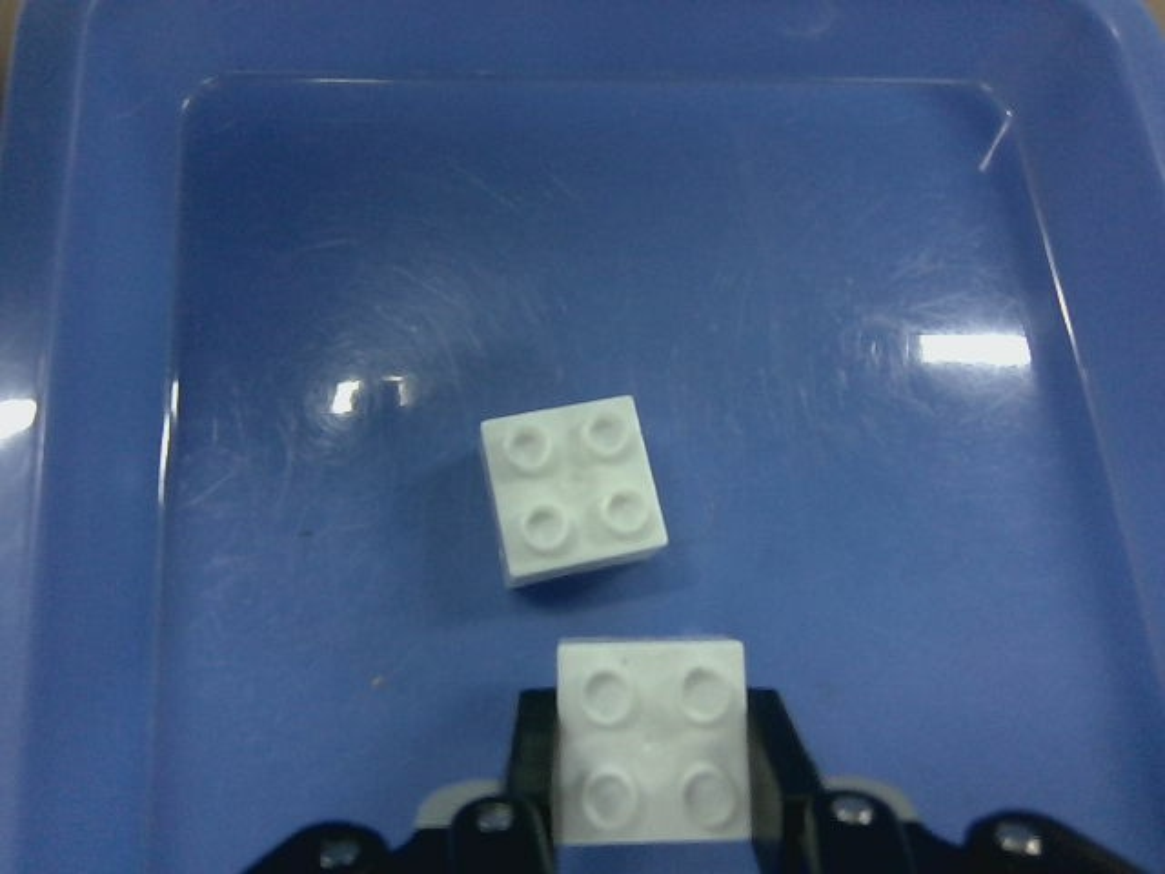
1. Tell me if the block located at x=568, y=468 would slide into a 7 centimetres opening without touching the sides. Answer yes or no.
yes
